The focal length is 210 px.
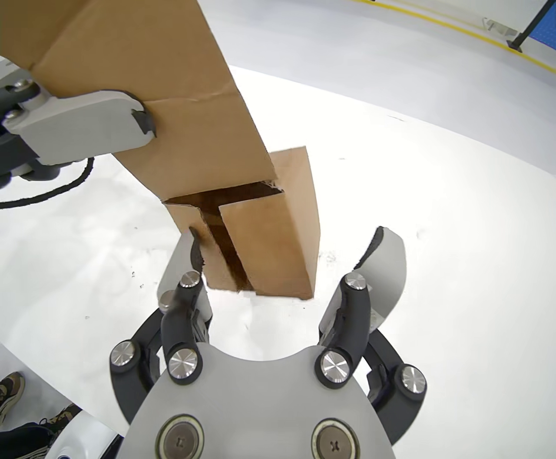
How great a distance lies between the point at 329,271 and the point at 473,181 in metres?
0.299

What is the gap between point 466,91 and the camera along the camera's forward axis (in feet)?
4.051

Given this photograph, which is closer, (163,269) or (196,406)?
(196,406)

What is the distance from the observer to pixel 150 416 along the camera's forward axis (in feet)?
0.172

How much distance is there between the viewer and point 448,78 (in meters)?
1.279

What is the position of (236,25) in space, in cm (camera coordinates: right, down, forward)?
(-17.1, -163.2, 154.9)

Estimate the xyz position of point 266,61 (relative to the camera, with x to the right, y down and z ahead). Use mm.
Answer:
(52, -1167, 1375)

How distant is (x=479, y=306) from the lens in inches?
9.65

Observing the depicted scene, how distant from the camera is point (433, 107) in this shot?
118.8 centimetres

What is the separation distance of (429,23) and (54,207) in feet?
9.313

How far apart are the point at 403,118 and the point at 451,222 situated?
0.210 m

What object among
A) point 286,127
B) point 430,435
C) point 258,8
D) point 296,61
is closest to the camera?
point 430,435

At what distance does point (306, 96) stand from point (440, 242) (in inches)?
13.30

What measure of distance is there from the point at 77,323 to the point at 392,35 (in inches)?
96.22

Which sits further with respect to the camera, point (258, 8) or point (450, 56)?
point (258, 8)

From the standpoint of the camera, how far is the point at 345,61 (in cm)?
135.5

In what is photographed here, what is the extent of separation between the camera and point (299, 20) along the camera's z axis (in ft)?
5.109

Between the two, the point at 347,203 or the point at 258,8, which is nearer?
the point at 347,203

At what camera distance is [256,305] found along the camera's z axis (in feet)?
0.855

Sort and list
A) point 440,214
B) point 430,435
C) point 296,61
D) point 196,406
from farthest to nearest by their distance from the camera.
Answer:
point 296,61, point 440,214, point 430,435, point 196,406

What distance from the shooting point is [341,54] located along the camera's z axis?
1380mm

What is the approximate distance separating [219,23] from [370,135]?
6.615 feet

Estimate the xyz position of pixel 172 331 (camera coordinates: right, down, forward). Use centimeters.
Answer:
(-3.0, 3.5, 7.3)
